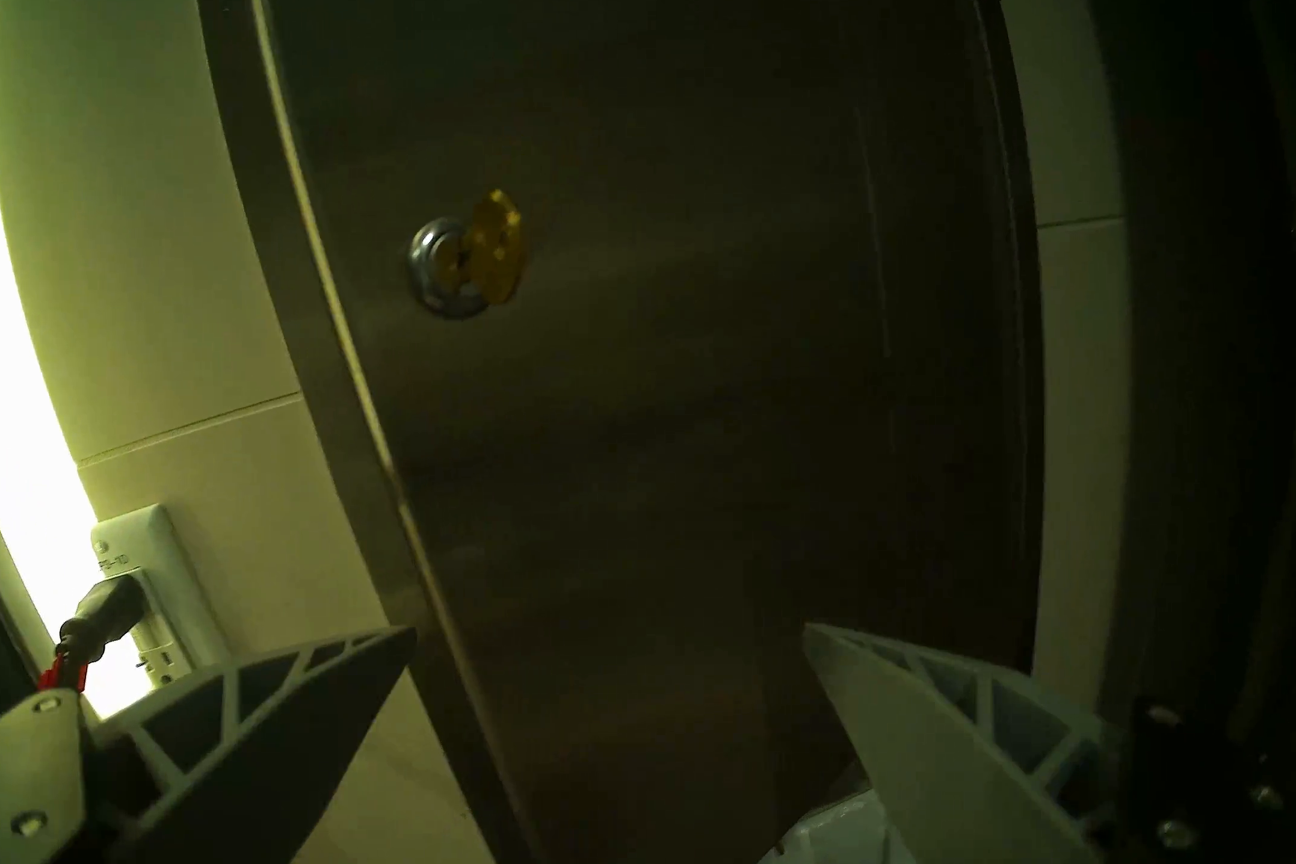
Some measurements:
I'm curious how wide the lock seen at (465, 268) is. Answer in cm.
About 5.9 cm
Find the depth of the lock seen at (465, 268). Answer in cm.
About 27.6 cm
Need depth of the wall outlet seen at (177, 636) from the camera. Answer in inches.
About 10.8 in
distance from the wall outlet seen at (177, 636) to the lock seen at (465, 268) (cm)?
About 23.9 cm
